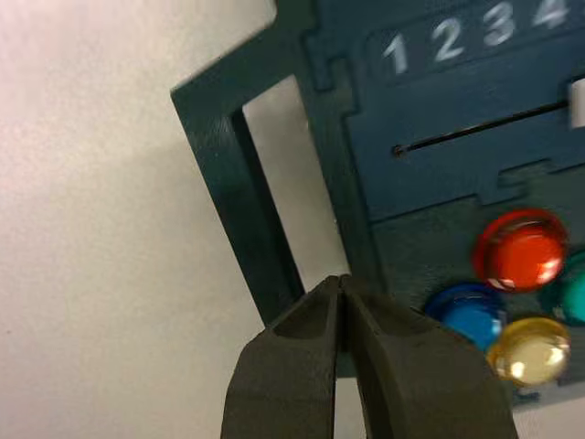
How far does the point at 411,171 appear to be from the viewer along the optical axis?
12.6 cm

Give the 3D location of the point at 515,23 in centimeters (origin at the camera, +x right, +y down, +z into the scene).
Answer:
(6.4, -5.6, 10.9)

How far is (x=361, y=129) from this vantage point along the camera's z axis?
0.398ft

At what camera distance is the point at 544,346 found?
0.147 m

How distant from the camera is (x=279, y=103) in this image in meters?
0.196

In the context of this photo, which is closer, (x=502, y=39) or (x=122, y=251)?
(x=502, y=39)

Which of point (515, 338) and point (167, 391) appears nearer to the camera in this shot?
point (515, 338)

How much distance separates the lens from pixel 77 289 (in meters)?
0.239

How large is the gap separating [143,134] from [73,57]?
45 millimetres

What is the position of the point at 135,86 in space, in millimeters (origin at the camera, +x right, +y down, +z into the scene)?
(-76, -65, 195)

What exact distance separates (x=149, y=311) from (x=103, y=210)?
0.221 ft

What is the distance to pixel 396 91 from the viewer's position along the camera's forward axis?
4.61 inches

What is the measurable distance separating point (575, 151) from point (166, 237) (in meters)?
0.195

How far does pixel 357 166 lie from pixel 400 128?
1.8 centimetres

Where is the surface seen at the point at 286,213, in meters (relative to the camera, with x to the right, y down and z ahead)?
(-0.003, -0.003, 0.219)

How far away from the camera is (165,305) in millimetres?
243

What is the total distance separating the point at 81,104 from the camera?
19.9 cm

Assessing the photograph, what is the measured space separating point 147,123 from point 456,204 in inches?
6.01

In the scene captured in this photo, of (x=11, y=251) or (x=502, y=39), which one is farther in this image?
(x=11, y=251)

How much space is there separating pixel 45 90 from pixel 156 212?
0.078 meters

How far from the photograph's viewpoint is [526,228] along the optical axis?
129 millimetres
